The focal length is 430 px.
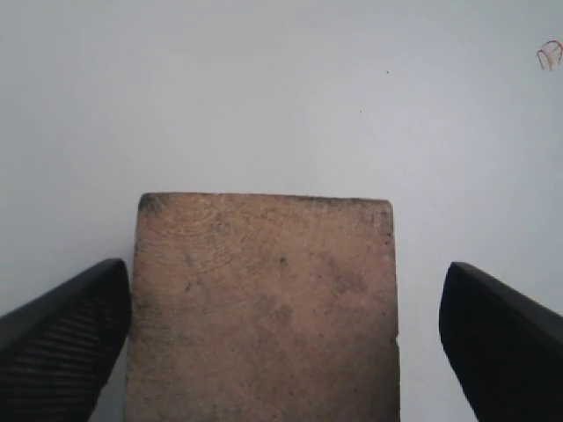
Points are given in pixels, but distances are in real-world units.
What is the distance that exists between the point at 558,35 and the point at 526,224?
0.326 ft

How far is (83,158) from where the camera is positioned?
0.210 m

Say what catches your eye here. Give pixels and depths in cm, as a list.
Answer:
- cube (263, 308): 12.7 cm

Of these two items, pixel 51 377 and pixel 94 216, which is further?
pixel 94 216

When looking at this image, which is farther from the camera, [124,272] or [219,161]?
[219,161]

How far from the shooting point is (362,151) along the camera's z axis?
0.697 feet

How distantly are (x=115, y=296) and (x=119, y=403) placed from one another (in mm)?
111

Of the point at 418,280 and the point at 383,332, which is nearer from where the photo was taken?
the point at 383,332

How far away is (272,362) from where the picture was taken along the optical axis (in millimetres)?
124

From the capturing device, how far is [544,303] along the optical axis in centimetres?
20.3

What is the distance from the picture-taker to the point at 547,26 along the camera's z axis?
223 mm

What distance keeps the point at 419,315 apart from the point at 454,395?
1.48 inches

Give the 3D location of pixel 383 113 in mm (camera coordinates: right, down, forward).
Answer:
(51, -39, 215)

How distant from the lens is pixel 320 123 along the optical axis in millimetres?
214

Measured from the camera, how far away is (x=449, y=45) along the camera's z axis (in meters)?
0.221

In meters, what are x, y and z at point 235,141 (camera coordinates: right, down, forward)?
(-0.022, -0.026, 0.212)

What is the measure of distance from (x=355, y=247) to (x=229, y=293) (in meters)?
0.040

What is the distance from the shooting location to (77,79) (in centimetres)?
21.5
